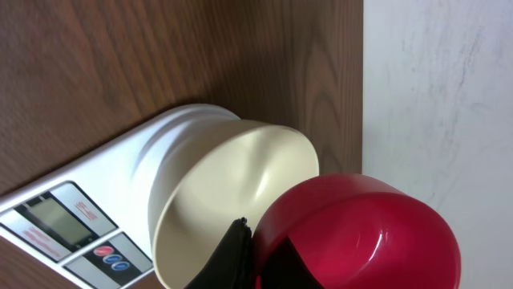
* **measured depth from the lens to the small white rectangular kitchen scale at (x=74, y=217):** 21.4 cm.
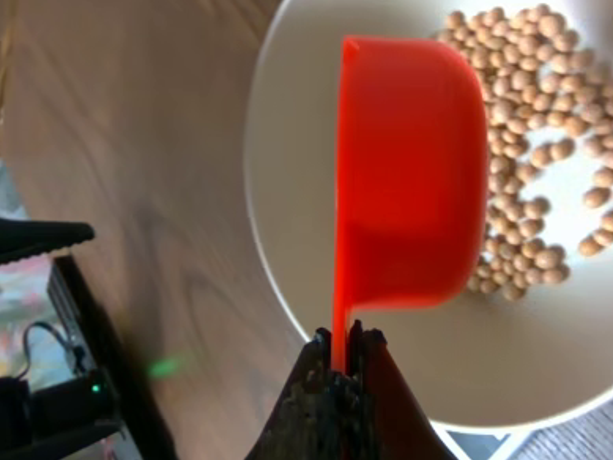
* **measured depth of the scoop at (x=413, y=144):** 9.3 cm.
